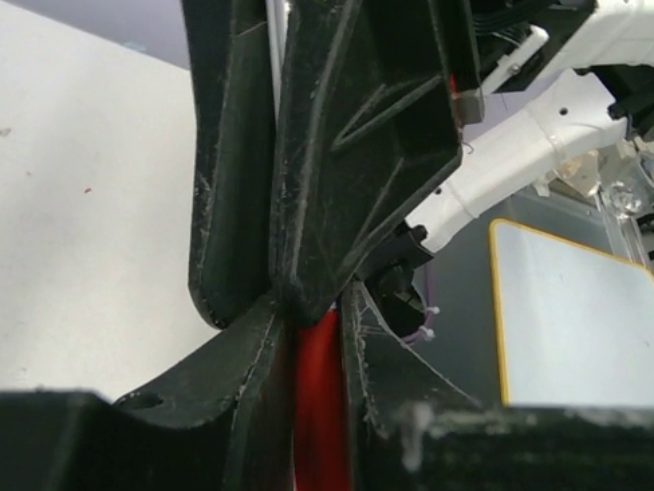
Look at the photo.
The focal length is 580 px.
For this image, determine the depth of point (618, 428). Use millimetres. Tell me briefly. Along the camera's viewing axis, point (618, 428) is 33 millimetres out.
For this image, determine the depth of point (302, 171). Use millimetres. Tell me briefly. Along the camera's viewing axis, point (302, 171) is 112 millimetres out.
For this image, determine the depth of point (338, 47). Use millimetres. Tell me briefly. Along the camera's viewing axis, point (338, 47) is 118 millimetres out.
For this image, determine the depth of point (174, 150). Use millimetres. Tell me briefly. Along the camera's viewing axis, point (174, 150) is 633 millimetres out.
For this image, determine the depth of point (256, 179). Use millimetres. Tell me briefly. Along the camera's viewing axis, point (256, 179) is 124 millimetres out.
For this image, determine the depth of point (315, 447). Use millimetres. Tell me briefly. Along the camera's viewing axis, point (315, 447) is 113 millimetres out.
